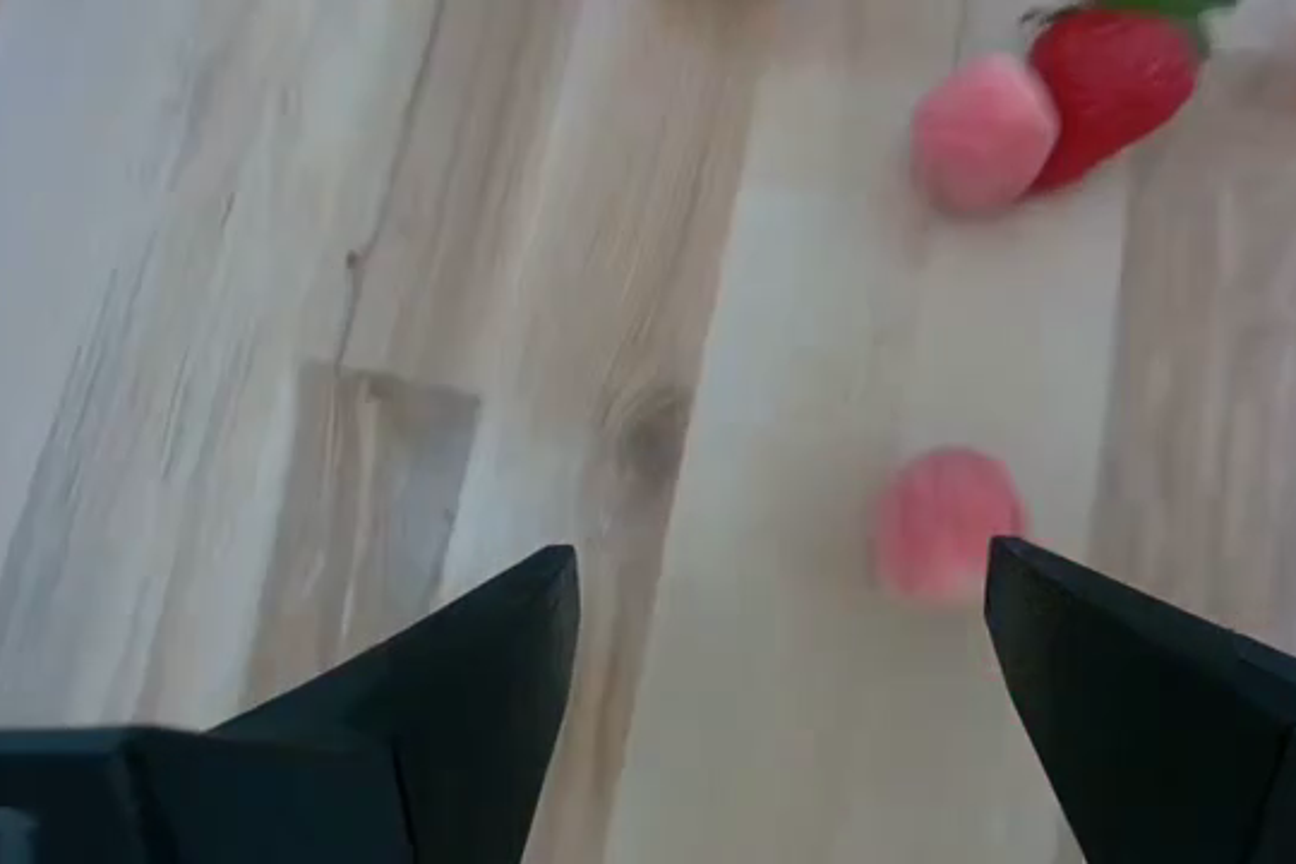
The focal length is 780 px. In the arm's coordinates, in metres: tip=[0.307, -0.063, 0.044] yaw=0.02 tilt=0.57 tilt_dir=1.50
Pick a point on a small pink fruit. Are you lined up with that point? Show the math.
Small pink fruit: at (946, 522)
Spot straight below the gripper: (742, 589)
Gap right in the picture: about 0.035 m
Gap up in the picture: about 0.011 m
Picture right, in the arm's axes = (cos(yaw), sin(yaw)) = (cos(0.02), sin(0.02)) = (1.000, 0.020)
Picture up, in the arm's axes = (-sin(yaw), cos(yaw)) = (-0.020, 1.000)
Move = gap right * picture right + gap up * picture up = 0.035 * (1.000, 0.020) + 0.011 * (-0.020, 1.000) = (0.035, 0.012) m
Goal = tip + move = (0.307, -0.063) + (0.035, 0.012) = (0.342, -0.051) m
Distance to move = sqrt(0.035^2 + 0.012^2) = 0.037 m
Lined up (within 0.02 m)? 0.037 >= 0.02, so no
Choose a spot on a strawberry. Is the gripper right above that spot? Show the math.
Strawberry: at (1112, 87)
Spot straight below the gripper: (742, 589)
Gap right in the picture: about 0.072 m
Gap up in the picture: about 0.097 m
Picture right, in the arm's axes = (cos(yaw), sin(yaw)) = (cos(0.02), sin(0.02)) = (1.000, 0.020)
Picture up, in the arm's axes = (-sin(yaw), cos(yaw)) = (-0.020, 1.000)
Move = gap right * picture right + gap up * picture up = 0.072 * (1.000, 0.020) + 0.097 * (-0.020, 1.000) = (0.070, 0.098) m
Goal = tip + move = (0.307, -0.063) + (0.070, 0.098) = (0.377, 0.035) m
Distance to move = sqrt(0.070^2 + 0.098^2) = 0.120 m
Lined up (within 0.02 m)? 0.120 >= 0.02, so no
